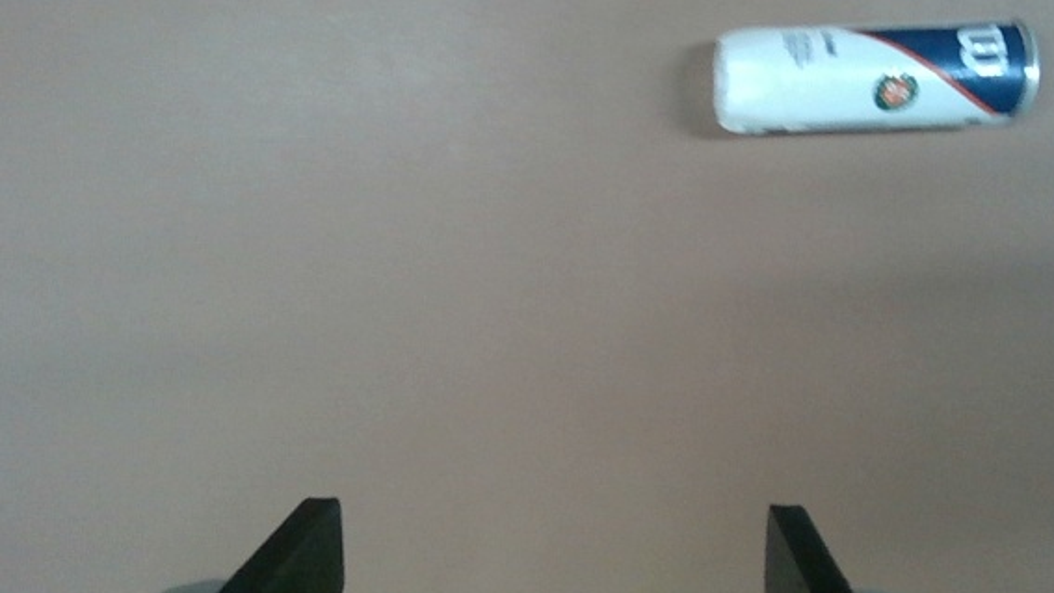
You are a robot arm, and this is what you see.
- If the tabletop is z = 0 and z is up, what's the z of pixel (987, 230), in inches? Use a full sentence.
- Relative to the tabletop, the height of pixel (987, 230) is 0.0 inches.
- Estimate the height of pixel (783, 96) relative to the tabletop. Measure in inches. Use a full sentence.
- Measured up from the tabletop, pixel (783, 96) is at 2.7 inches.
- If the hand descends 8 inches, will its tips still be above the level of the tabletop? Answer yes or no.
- yes
